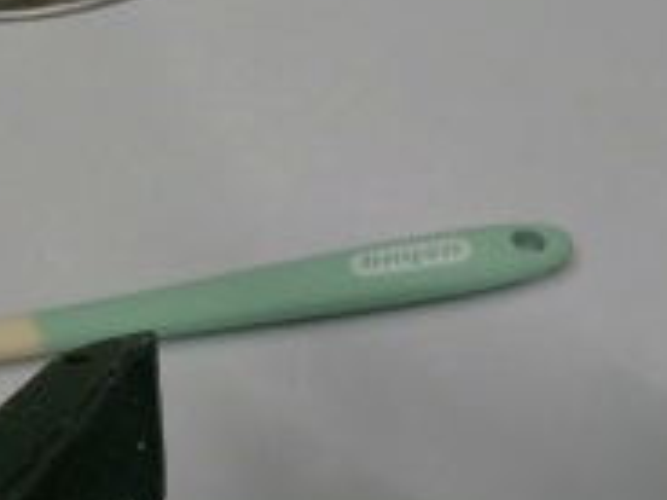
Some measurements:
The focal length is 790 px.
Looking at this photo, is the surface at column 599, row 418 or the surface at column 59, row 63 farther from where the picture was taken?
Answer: the surface at column 59, row 63
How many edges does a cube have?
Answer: A cube has twelve edges.
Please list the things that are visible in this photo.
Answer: A green utensil handle with a beige section, a dark gripper finger, and part of a curved rim are visible on a pale surface.
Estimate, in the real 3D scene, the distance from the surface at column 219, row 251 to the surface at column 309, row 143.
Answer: 4.0 cm
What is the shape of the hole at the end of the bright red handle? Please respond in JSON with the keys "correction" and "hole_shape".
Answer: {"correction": "The handle is light green, not bright red.", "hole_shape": "rounded"}
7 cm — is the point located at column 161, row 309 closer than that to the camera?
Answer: no
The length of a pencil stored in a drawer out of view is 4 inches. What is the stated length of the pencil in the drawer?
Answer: 4 inches
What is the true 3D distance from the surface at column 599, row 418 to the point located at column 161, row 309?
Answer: 8.8 cm
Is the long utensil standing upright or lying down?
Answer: Lying down
